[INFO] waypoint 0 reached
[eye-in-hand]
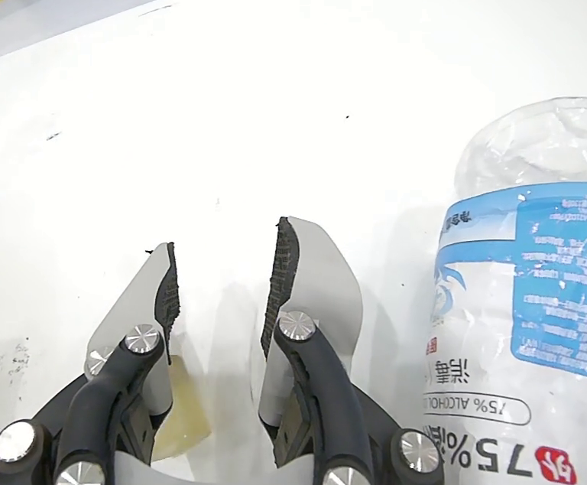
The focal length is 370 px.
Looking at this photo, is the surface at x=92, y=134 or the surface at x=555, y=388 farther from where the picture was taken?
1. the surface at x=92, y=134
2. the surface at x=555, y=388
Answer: 1
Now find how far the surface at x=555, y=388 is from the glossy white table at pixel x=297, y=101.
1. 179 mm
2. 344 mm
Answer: 1
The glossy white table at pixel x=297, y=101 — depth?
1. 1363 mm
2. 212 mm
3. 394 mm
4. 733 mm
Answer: 2
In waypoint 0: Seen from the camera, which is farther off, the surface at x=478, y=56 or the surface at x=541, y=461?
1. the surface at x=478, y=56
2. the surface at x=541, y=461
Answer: 1
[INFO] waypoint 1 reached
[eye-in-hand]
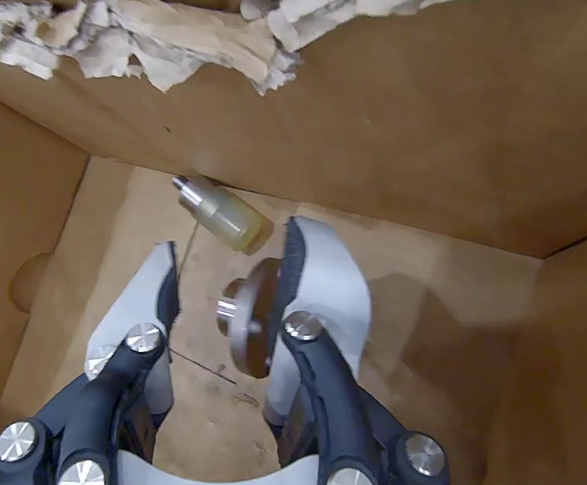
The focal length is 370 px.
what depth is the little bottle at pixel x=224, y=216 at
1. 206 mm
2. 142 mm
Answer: 1
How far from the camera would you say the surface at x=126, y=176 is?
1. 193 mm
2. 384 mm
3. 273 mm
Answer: 3
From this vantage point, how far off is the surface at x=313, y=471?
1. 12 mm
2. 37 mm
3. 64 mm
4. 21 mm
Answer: 3
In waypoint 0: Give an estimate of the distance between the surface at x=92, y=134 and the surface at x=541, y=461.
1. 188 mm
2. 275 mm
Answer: 2
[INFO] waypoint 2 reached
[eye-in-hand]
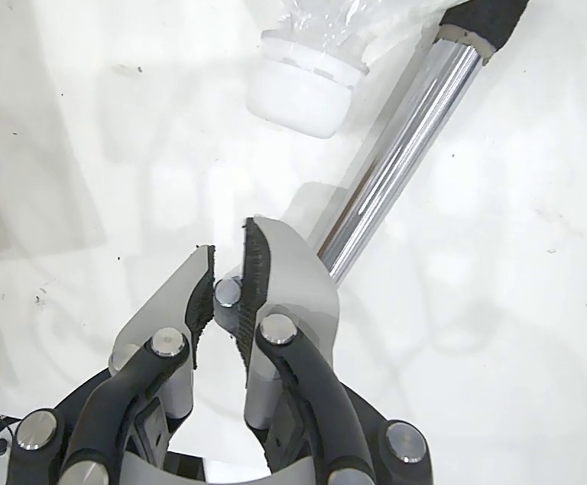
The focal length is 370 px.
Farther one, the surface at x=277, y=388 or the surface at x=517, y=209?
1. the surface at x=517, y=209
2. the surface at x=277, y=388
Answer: 1
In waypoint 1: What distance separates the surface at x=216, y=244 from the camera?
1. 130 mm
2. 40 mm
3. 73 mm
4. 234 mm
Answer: 4
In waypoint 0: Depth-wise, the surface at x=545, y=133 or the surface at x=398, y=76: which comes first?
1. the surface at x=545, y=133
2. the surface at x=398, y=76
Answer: 1
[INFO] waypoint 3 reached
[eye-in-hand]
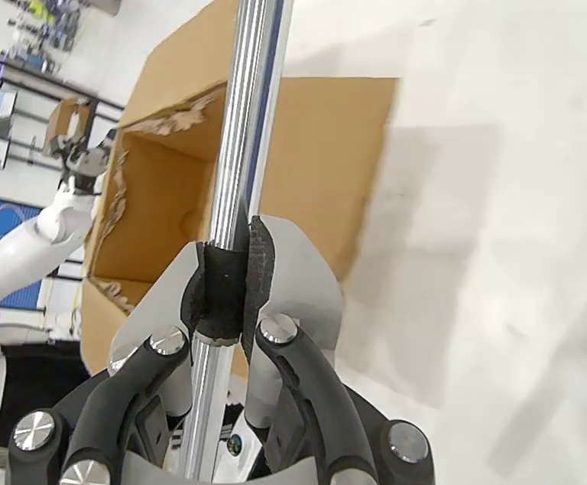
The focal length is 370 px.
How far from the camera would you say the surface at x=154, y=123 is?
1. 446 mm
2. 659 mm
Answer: 1
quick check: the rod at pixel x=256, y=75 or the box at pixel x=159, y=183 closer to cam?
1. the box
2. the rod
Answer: 2
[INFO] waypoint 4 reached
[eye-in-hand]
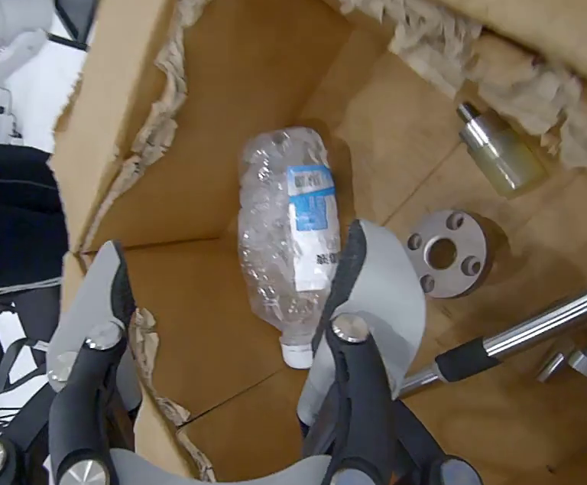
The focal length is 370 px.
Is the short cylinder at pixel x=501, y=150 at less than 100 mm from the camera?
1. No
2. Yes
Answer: 1
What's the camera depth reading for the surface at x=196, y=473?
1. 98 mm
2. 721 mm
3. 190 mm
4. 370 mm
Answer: 3
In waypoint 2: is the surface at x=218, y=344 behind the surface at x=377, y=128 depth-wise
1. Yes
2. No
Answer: 1
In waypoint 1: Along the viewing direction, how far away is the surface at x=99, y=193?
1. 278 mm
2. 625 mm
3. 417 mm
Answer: 1
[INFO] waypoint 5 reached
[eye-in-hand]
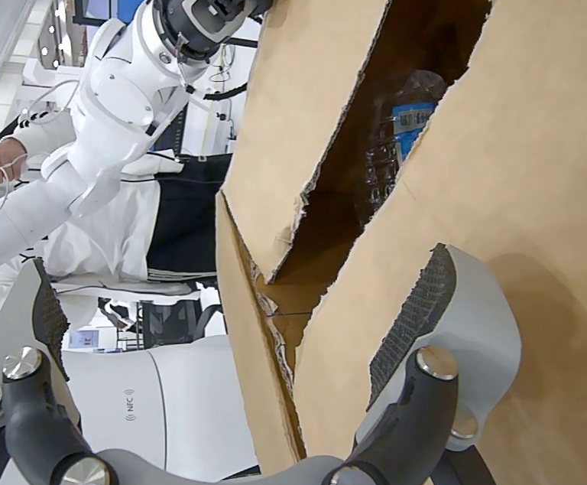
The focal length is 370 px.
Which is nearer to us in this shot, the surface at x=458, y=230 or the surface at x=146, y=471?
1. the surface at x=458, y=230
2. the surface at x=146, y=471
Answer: 2
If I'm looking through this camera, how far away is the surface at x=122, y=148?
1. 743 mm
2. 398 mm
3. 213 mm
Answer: 2
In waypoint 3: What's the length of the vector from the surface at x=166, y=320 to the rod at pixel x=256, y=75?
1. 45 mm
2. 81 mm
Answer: 2
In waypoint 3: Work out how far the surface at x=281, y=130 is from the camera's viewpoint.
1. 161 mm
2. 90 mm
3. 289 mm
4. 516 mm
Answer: 3
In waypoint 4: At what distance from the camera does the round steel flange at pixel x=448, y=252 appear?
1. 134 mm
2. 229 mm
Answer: 2
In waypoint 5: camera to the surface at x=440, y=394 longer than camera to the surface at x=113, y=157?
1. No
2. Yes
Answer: 1
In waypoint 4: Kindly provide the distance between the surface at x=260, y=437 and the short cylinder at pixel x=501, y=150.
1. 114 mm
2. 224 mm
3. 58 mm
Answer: 2
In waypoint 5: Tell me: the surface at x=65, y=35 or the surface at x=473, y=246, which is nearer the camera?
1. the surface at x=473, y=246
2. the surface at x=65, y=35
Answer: 1
